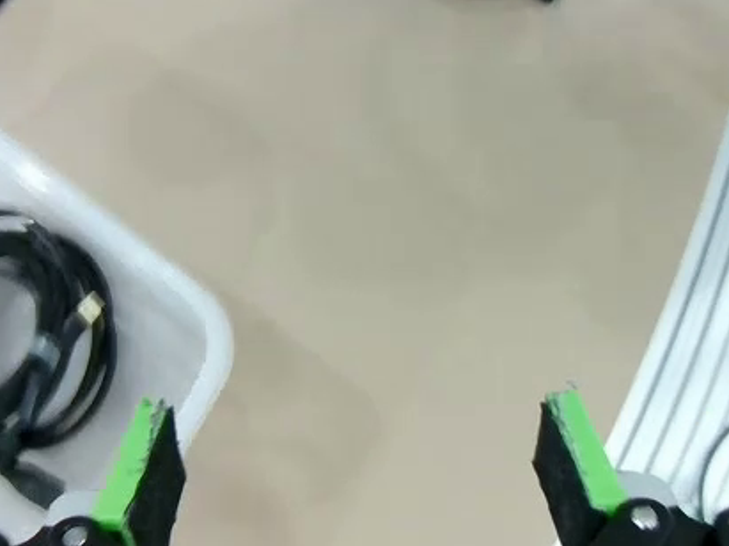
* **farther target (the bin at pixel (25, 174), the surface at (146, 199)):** surface at (146, 199)
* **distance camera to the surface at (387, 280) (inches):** 16.9
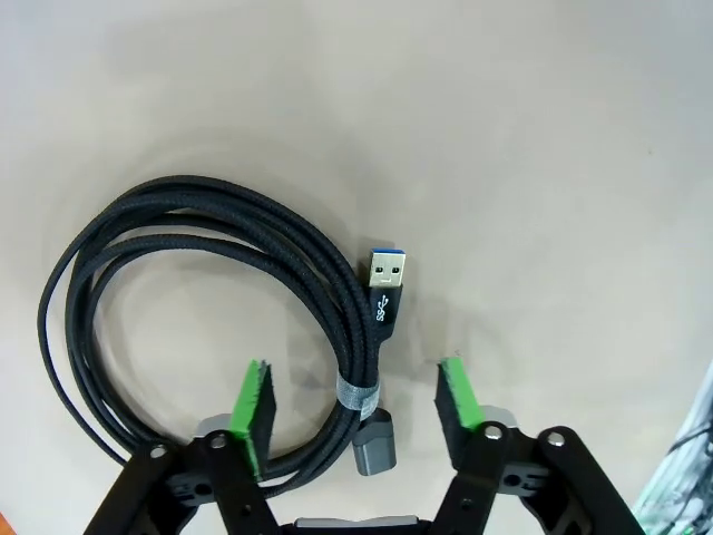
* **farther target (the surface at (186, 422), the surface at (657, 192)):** surface at (186, 422)
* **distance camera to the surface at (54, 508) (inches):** 9.2
